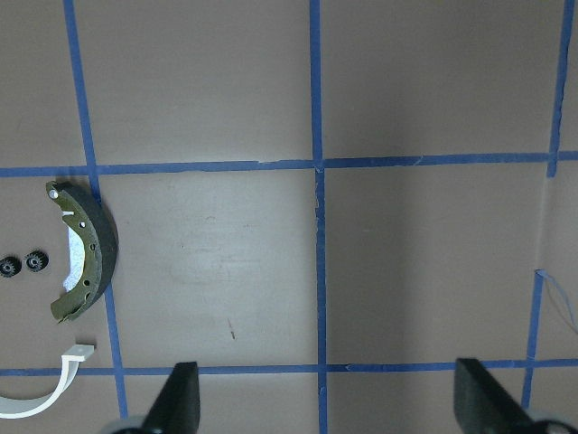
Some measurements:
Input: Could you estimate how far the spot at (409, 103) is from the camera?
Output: 16.6 in
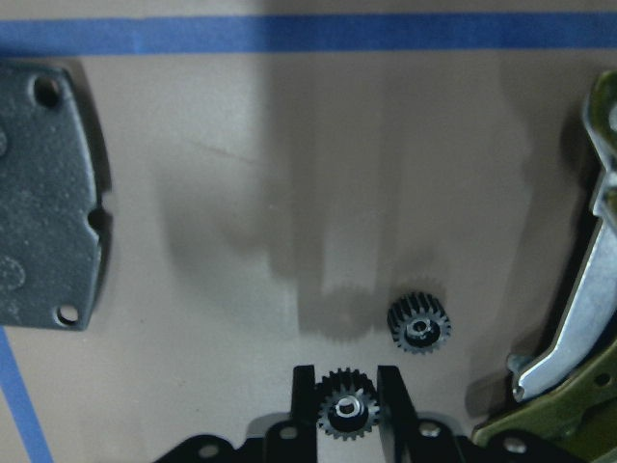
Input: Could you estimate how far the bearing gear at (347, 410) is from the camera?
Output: 6.0 in
